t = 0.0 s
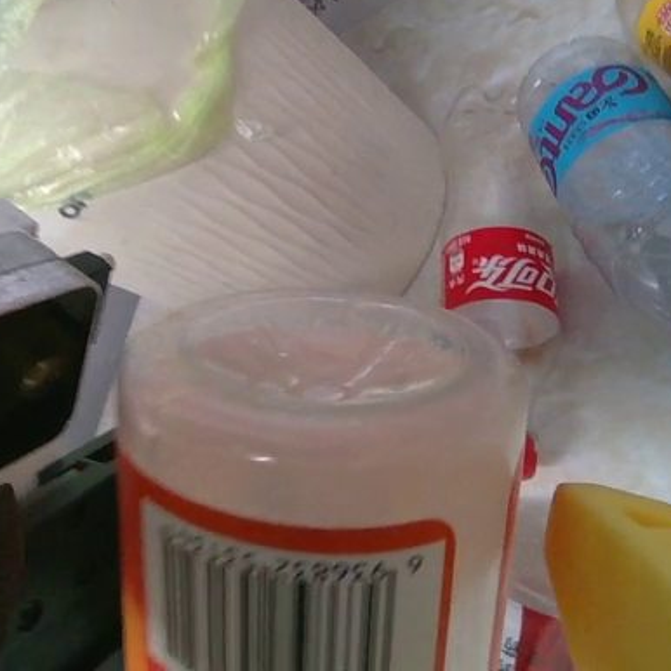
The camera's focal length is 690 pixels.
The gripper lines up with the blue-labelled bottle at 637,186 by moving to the right.
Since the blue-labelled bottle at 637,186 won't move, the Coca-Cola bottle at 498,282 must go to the right in the image to meet it.
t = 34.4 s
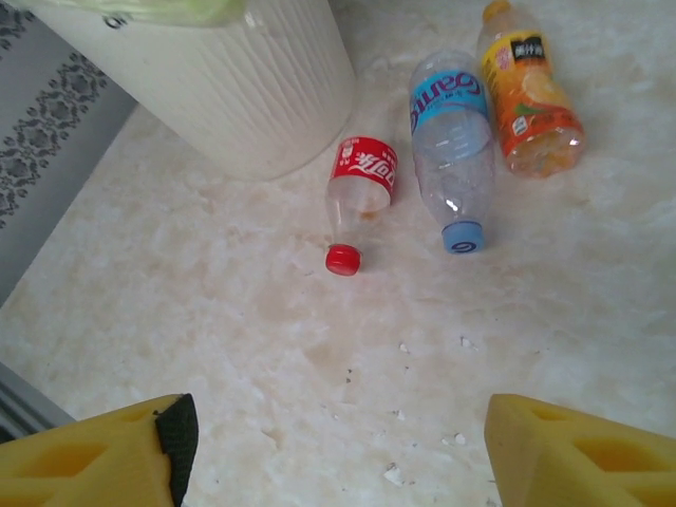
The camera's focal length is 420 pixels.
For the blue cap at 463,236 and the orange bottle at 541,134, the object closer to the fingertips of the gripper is the blue cap.
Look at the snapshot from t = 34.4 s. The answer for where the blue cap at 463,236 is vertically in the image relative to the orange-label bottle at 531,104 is down.
